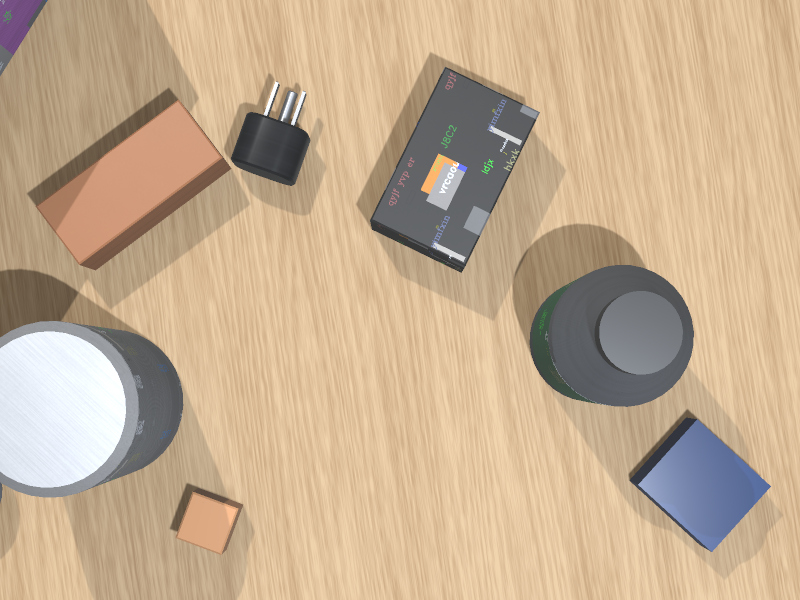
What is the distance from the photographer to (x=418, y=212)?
63.3cm

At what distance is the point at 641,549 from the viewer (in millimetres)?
670

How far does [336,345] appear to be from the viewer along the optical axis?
0.67m

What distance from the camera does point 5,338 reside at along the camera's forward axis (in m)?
0.56

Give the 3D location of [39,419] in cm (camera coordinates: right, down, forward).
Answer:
(-13.4, 4.4, 55.1)

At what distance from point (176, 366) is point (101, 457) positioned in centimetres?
12.7

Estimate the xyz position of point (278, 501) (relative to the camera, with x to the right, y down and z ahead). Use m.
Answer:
(-0.055, 0.091, 0.671)

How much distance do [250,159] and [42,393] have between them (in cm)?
15.1

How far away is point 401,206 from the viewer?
0.63 meters

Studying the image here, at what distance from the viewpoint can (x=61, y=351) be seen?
0.55m

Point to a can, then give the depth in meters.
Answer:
[82,406], 0.551 meters

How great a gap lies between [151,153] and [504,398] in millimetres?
191

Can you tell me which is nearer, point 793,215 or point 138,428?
point 138,428

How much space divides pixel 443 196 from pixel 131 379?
0.16 m

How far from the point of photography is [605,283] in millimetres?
563

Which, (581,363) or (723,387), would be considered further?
(723,387)

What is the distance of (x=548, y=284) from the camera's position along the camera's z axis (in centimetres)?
67.5
